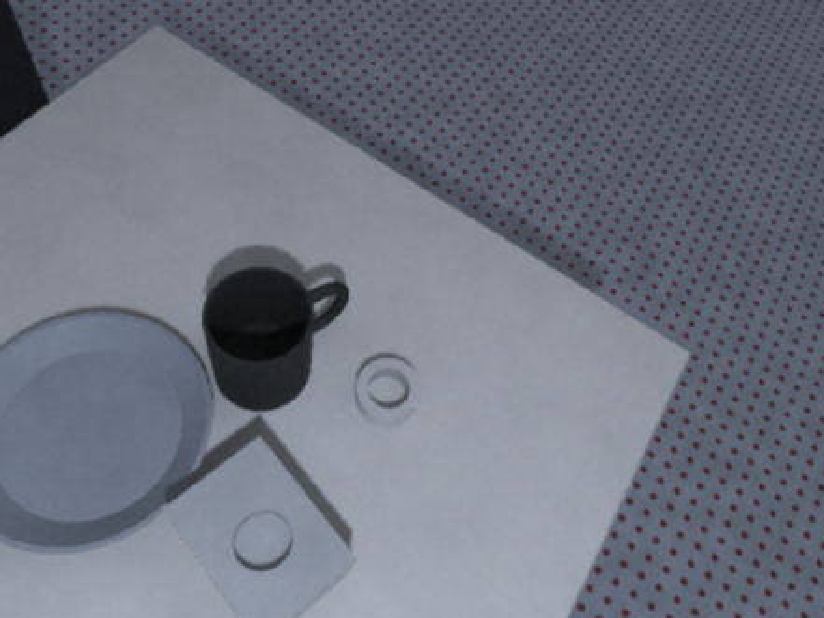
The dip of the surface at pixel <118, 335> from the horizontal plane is 44 degrees.
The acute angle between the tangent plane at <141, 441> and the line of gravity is 90 degrees.
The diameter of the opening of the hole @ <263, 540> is 0.036 m.
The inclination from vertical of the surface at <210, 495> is 90 degrees.
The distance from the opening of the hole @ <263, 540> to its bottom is 0.013 m.
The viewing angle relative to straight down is 28 degrees.
